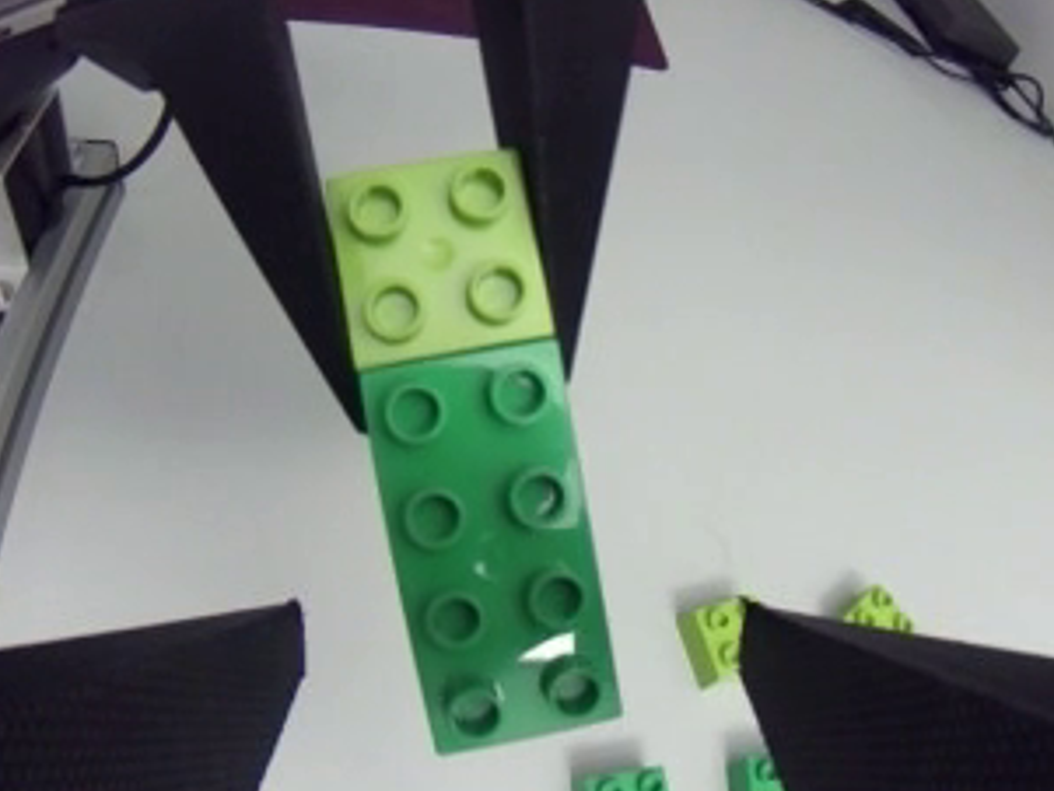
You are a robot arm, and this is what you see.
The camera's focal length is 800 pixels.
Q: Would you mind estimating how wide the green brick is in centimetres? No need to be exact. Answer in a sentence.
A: A grasp on the green brick requires a jaw opening of about 3 cm.
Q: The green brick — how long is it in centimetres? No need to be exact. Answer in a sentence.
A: The maximum extent of the green brick is roughly 6 cm.
